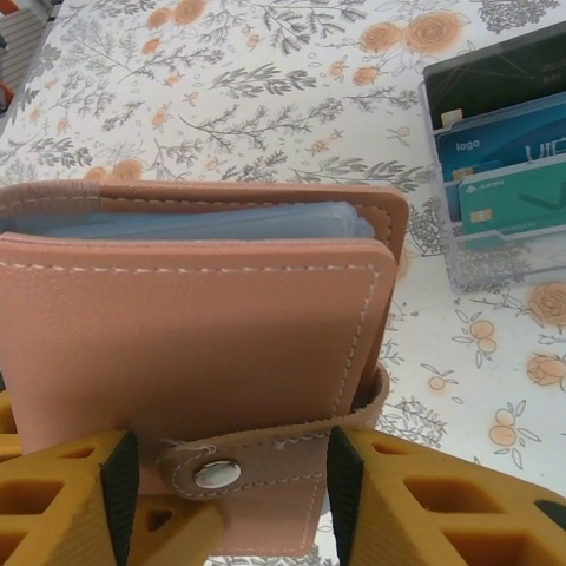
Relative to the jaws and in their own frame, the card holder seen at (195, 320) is 1 cm left, 3 cm up and 1 cm back.
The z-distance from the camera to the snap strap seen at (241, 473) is 10 cm.
